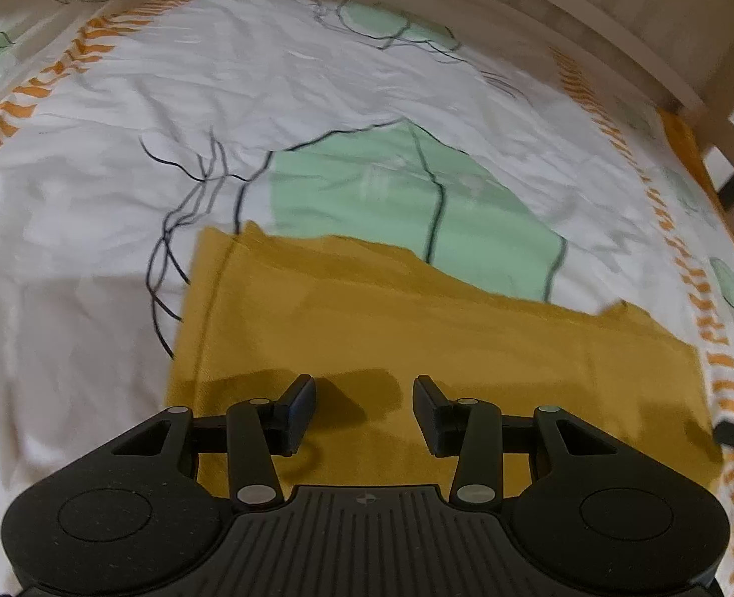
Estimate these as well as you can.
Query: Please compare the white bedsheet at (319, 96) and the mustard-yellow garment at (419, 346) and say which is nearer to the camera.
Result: The mustard-yellow garment.
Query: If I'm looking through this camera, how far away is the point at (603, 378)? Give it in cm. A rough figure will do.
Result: 21 centimetres.
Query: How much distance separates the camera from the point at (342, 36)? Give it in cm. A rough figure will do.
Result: 43 centimetres.
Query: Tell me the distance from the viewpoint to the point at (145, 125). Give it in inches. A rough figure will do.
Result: 9 inches.
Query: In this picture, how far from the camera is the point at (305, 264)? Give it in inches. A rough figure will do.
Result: 8 inches.
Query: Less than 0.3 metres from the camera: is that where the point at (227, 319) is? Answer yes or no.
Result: Yes.
